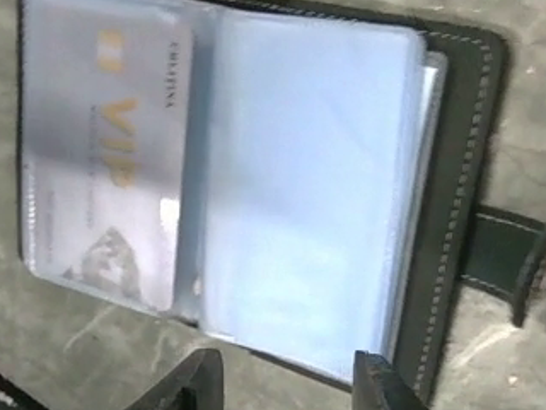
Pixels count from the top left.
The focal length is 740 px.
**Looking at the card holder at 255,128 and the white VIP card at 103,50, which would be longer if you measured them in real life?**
the card holder

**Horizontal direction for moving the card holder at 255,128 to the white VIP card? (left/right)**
left

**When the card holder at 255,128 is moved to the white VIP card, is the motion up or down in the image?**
up

